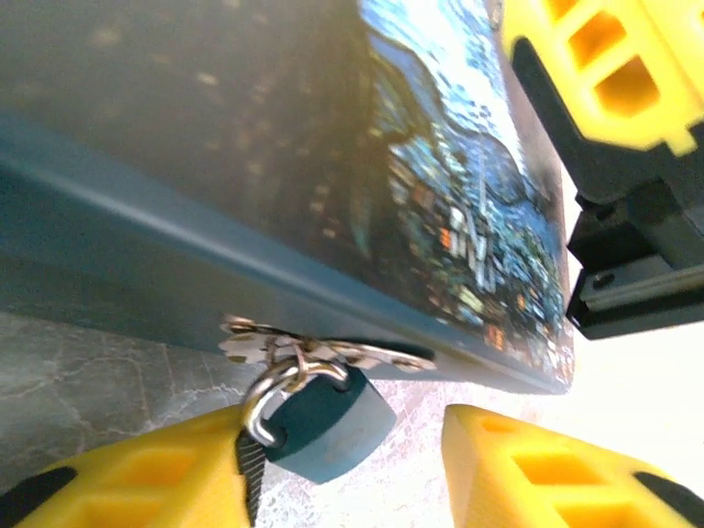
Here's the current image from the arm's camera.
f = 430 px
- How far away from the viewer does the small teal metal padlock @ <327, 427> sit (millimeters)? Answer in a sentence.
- Measured from the camera, the small teal metal padlock @ <327, 427> is 79 millimeters away.
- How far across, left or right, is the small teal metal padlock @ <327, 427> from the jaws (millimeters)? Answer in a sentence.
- The TCP must translate sideways to align with the small teal metal padlock @ <327, 427>, by 5 millimeters left.
